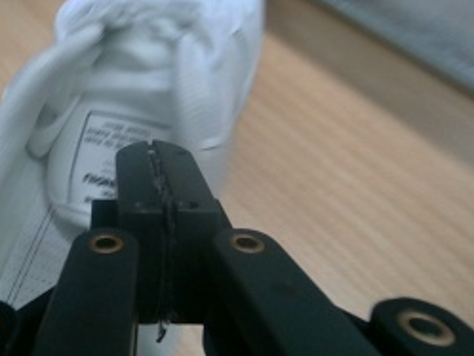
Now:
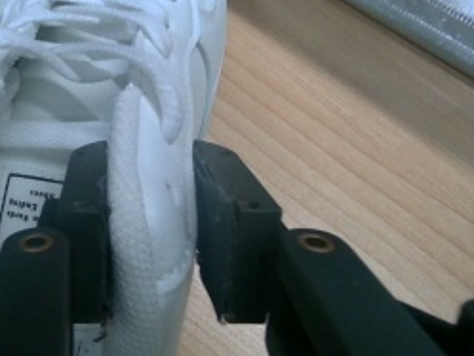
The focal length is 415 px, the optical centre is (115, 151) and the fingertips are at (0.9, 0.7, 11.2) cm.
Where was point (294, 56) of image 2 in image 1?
[319, 70]
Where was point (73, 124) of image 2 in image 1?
[142, 74]
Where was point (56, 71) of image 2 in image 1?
[133, 34]
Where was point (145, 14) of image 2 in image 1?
[199, 5]
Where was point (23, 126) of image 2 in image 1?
[104, 76]
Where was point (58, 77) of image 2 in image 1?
[133, 39]
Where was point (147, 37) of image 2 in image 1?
[199, 20]
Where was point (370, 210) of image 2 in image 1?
[380, 195]
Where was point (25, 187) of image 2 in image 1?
[101, 120]
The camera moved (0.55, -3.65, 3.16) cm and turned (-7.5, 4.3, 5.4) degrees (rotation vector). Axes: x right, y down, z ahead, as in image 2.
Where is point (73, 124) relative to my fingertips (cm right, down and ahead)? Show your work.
In image 1: (142, 74)
Lens distortion: small
Corrected for the turn = (142, 74) rotated by (7.5, -4.3, -5.4) degrees = (101, 15)
Shift in y = 15 - 124 = -109 px
Pixels from centre = 15 - 151 = -136 px
Depth = (focal length × move down - pixels from centre × move ahead) / shift = (415 × (-3.65) - (-136) × 3.16) / (-109) = (-1514.75 - (-429.76)) / (-109) = -1084.99 / (-109) = 10.0 cm
Right of the camera = (x - centre x) × depth / focal length = (73 - 115) × 10.0 / 415 = -1.0 cm
Down from the camera = (y - centre y) × depth / focal length = (124 - 151) × 10.0 / 415 = -0.7 cm
Offset = (right, down, depth) - fingertips = (-1.0, -0.7, 10.0) - (0.9, 0.7, 11.2) = (-1.9, -1.4, -1.2) cm
Between the fingers? maybe
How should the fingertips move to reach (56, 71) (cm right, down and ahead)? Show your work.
In image 1: (133, 34)
Lens distortion: small
Corrected for the turn = (133, 34) rotated by (7.5, -4.3, -5.4) degrees = (88, -27)
Shift in y = -27 - 71 = -98 px
Pixels from centre = -27 - 151 = -178 px
Depth = (focal length × move down - pixels from centre × move ahead) / shift = (415 × (-3.65) - (-178) × 3.16) / (-98) = (-1514.75 - (-562.48)) / (-98) = -952.27 / (-98) = 9.7 cm
Right of the camera = (x - centre x) × depth / focal length = (56 - 115) × 9.7 / 415 = -1.4 cm
Down from the camera = (y - centre y) × depth / focal length = (71 - 151) × 9.7 / 415 = -1.9 cm
Offset = (right, down, depth) - fingertips = (-1.4, -1.9, 9.7) - (0.9, 0.7, 11.2) = (-2.3, -2.6, -1.5) cm
Between the fingers? no
